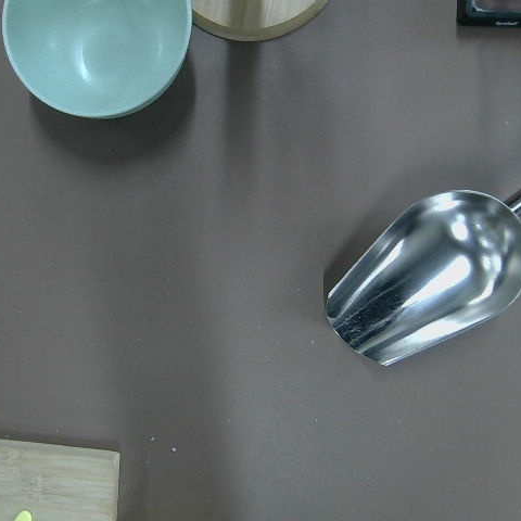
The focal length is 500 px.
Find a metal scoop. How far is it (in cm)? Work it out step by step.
Location: (429, 276)
Edges: (424, 199), (481, 321)
Size in the image = sqrt((481 - 424)^2 + (321 - 199)^2) = 135 px
Physical size ≈ 9.5 cm
Depth = focal length * physical size / size in the image = 500 * 9.5 / 135 = 35.2 cm
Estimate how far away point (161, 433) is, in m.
0.404
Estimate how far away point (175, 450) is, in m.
0.403
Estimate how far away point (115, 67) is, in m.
0.390
